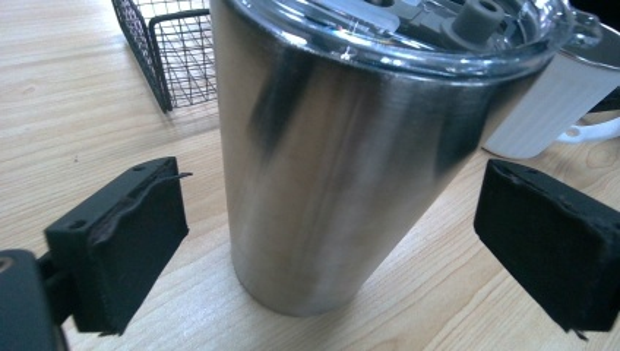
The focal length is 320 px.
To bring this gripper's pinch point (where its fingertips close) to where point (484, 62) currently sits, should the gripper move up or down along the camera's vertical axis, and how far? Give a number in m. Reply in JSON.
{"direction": "up", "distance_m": 0.024}

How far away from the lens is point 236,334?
170 mm

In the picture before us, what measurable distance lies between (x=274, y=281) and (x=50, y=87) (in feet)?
0.852

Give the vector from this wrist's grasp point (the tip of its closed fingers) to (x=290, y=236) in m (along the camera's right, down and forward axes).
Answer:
(-0.017, 0.019, -0.003)

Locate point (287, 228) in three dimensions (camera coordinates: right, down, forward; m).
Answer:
(-0.008, 0.018, 0.106)

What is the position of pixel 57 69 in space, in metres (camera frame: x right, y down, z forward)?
(-0.220, -0.093, 0.274)

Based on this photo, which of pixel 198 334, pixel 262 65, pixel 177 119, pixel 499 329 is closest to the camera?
pixel 262 65

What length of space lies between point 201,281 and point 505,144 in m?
0.268

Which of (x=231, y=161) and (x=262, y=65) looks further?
(x=231, y=161)

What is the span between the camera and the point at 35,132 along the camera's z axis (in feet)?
0.758

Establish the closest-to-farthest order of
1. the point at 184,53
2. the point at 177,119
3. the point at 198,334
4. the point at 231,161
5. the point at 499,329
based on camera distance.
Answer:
the point at 231,161 → the point at 198,334 → the point at 499,329 → the point at 177,119 → the point at 184,53

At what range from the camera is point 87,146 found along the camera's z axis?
0.230 m

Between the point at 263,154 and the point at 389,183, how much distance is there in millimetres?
34

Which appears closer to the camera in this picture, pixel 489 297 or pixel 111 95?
pixel 489 297

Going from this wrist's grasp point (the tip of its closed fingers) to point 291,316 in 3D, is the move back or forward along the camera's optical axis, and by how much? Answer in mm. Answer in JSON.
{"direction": "forward", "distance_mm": 67}

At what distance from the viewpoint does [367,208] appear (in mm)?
90

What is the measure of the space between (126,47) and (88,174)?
0.514ft

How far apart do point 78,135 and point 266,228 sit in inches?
8.08

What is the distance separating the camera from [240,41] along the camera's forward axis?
0.217 ft

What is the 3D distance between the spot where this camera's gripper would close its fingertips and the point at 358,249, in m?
0.025

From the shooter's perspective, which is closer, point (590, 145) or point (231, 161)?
point (231, 161)

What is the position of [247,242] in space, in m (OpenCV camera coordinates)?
(-0.026, 0.028, 0.132)

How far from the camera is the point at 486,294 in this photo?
206 mm

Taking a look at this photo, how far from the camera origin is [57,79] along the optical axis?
26.7 centimetres

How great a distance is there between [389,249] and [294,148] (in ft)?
0.239

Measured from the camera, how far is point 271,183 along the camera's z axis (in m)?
0.092

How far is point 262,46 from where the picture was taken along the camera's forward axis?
0.204 feet
